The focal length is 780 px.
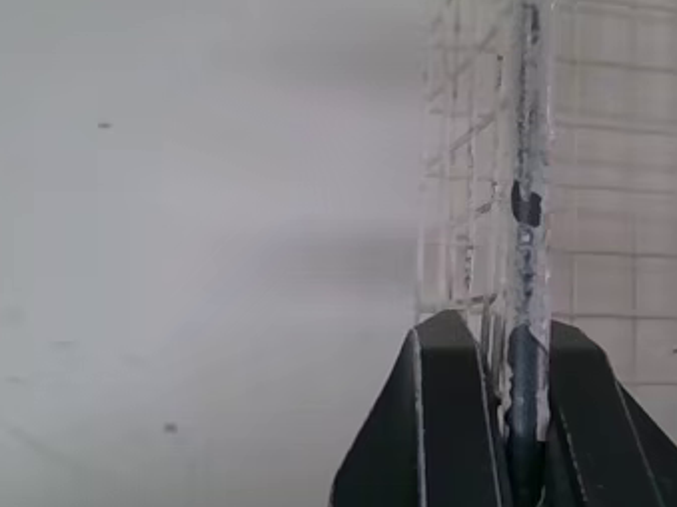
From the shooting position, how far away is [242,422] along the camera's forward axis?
0.508ft

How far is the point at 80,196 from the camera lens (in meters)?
0.160

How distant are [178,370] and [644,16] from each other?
125 mm

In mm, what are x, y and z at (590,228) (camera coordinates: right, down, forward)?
(53, -6, 164)

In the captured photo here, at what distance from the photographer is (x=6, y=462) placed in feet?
0.499

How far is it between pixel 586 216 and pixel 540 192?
9.9 centimetres

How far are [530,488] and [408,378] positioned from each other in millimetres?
16

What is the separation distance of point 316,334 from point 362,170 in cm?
3.5

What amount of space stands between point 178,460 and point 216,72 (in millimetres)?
77

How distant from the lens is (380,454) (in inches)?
2.67

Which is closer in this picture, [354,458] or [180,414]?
[354,458]

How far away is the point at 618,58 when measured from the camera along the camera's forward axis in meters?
0.171

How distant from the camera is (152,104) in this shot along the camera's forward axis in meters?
0.164

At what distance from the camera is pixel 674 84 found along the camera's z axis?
17.0 centimetres

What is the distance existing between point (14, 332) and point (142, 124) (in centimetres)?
4.7

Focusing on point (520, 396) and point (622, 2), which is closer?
point (520, 396)

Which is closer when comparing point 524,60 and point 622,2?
point 524,60

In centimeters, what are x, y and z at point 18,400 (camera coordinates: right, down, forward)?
(-6.1, 2.8, 15.4)

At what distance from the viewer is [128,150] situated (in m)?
0.162

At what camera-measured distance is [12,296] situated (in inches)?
6.18

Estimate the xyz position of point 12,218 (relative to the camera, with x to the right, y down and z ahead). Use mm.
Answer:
(-63, -7, 159)
